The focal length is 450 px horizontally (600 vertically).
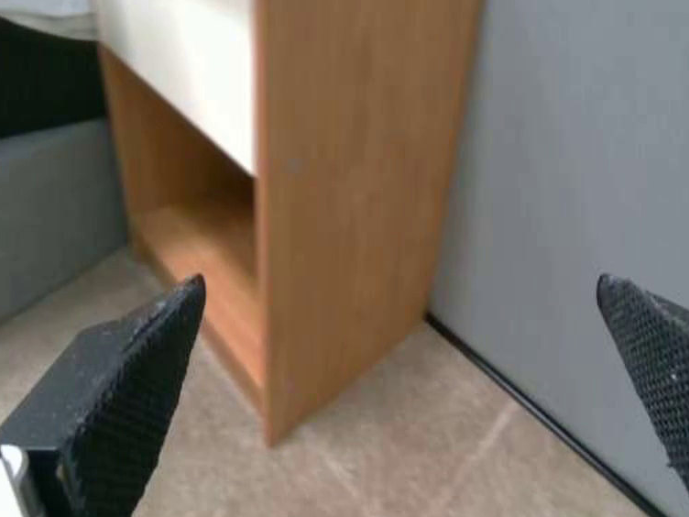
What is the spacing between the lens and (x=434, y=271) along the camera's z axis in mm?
688

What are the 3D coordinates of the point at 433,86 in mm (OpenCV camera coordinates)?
(105, -151, 523)

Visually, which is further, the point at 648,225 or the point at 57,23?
the point at 57,23

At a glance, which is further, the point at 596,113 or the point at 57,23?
the point at 57,23

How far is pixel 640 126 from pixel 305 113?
0.320m

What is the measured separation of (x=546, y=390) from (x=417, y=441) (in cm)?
18.8

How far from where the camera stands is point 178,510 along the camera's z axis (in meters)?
0.526

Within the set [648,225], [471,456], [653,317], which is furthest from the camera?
[471,456]

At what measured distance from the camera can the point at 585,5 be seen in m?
0.425

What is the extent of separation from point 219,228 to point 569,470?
607 mm

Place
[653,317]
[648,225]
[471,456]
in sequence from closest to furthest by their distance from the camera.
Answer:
1. [653,317]
2. [648,225]
3. [471,456]

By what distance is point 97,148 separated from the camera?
2.262 ft

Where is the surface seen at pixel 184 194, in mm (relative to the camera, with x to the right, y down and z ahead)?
(-285, -85, 814)

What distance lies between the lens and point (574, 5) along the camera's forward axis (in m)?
0.432

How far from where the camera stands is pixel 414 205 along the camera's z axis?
0.594 m

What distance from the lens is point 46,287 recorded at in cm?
69.5

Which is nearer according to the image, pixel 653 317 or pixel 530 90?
pixel 653 317

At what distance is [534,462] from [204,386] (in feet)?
1.540

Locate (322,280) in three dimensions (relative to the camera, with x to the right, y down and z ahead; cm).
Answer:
(-2.6, 2.0, 52.6)

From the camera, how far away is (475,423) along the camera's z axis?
2.045ft

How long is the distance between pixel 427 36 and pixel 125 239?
0.580 metres

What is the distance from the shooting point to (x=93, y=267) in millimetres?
775

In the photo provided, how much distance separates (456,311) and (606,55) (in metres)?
0.336
